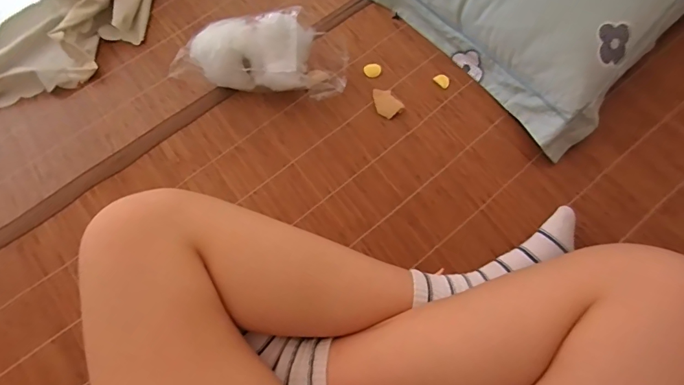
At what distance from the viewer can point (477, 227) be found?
0.528m

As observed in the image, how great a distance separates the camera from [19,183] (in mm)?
550

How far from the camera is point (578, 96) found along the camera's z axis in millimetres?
497

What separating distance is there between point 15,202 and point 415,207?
544 millimetres

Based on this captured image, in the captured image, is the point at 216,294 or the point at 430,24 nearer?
the point at 216,294

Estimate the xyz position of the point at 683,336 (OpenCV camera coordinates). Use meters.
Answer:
(0.253, 0.106, 0.293)

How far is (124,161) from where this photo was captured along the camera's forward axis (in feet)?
1.825

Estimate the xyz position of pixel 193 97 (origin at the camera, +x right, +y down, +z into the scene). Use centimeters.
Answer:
(-22.1, -14.1, 58.8)

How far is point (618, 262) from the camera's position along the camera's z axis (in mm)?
340

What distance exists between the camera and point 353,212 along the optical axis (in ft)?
1.786

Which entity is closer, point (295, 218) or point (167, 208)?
point (167, 208)

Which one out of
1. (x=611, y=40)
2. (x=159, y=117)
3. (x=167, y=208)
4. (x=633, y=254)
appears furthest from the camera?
(x=159, y=117)

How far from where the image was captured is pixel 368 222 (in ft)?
1.775

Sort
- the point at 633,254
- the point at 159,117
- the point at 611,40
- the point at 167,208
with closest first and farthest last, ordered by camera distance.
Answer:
the point at 633,254
the point at 167,208
the point at 611,40
the point at 159,117

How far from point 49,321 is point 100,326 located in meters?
0.193

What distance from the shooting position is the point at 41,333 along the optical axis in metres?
0.489

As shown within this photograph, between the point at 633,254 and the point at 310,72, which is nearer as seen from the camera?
the point at 633,254

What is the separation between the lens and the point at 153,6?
661mm

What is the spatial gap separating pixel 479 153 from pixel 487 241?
0.126m

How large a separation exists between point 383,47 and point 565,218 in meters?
0.358

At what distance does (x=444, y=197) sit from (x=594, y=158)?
0.692ft

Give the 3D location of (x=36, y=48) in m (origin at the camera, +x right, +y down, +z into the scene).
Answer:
(-0.495, -0.233, 0.641)

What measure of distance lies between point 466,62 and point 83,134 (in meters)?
0.573
